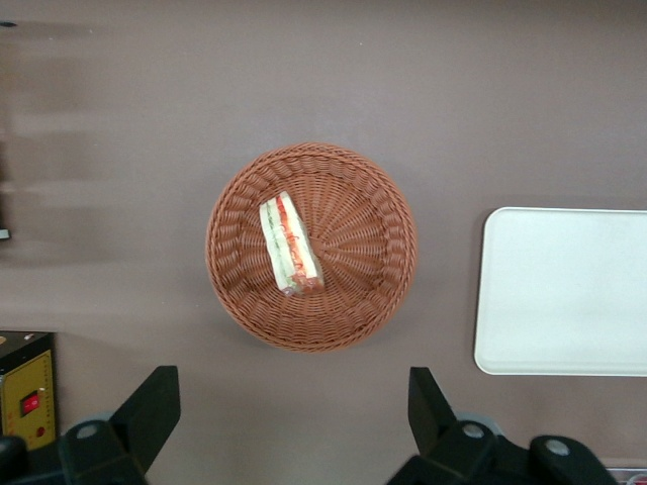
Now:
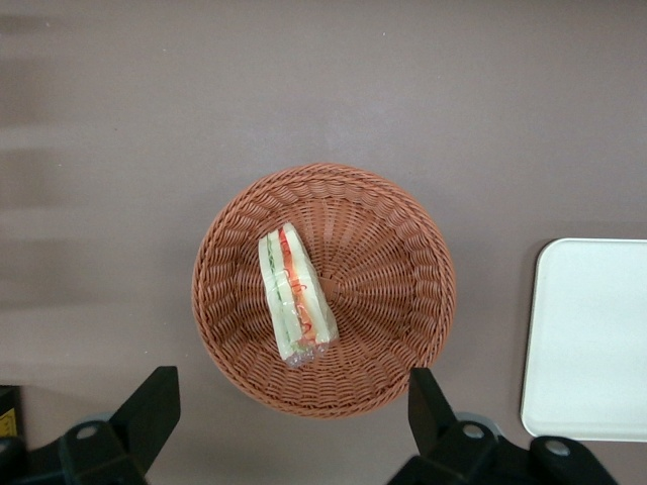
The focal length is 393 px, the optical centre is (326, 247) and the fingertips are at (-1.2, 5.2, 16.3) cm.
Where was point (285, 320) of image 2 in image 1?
[282, 261]
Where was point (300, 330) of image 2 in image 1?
[294, 268]
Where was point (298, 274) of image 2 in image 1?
[292, 228]
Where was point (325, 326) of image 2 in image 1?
[313, 266]
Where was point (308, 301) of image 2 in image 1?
[300, 248]
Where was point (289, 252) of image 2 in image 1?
[285, 212]
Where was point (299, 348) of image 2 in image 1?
[293, 281]
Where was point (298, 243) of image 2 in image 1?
[292, 206]
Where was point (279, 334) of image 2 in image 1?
[277, 273]
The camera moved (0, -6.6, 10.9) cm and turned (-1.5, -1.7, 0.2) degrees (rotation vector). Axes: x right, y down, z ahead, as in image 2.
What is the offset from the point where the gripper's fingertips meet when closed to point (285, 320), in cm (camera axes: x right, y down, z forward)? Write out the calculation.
Same point in image 1: (282, 261)
Lens distortion: small
With the camera's turn undone = (282, 261) rotated by (1.5, 1.7, -0.2) degrees = (294, 251)
Disparity in y = 251 - 320 = -69 px
Pixels from centre = 251 - 247 = 4 px
Depth = (focal length · move down - pixels from centre · move ahead) / disparity = (393 · (-6.6) - 4 · 10.9) / (-69) = (-2593.8 - 43.6) / (-69) = -2637.4 / (-69) = 38.2 cm
Right of the camera = (x - centre x) · depth / focal length = (285 - 326) · 38.2 / 393 = -4.0 cm
Down from the camera = (y - centre y) · depth / focal length = (320 - 247) · 38.2 / 393 = 7.1 cm
Offset = (right, down, depth) - fingertips = (-4.0, 7.1, 38.2) - (-1.2, 5.2, 16.3) = (-2.8, 1.9, 21.9) cm
Between the fingers? no
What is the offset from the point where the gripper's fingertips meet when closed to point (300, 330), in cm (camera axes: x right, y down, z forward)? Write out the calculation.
Same point in image 1: (294, 268)
Lens distortion: small
With the camera's turn undone = (294, 268) rotated by (1.5, 1.7, -0.2) degrees = (306, 258)
Disparity in y = 258 - 330 = -72 px
Pixels from centre = 258 - 247 = 11 px
Depth = (focal length · move down - pixels from centre · move ahead) / disparity = (393 · (-6.6) - 11 · 10.9) / (-72) = (-2593.8 - 119.9) / (-72) = -2713.7 / (-72) = 37.7 cm
Right of the camera = (x - centre x) · depth / focal length = (300 - 326) · 37.7 / 393 = -2.5 cm
Down from the camera = (y - centre y) · depth / focal length = (330 - 247) · 37.7 / 393 = 8.0 cm
Offset = (right, down, depth) - fingertips = (-2.5, 8.0, 37.7) - (-1.2, 5.2, 16.3) = (-1.3, 2.8, 21.4) cm
Between the fingers? no
